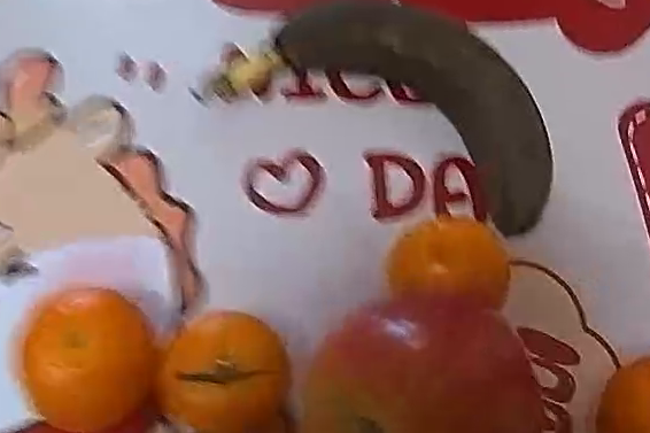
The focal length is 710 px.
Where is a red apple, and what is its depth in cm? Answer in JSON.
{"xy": [419, 397], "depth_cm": 17.4}
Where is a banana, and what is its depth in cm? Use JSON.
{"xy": [457, 71], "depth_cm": 26.6}
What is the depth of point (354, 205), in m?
0.264
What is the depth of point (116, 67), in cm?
28.2
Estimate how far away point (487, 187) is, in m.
0.262
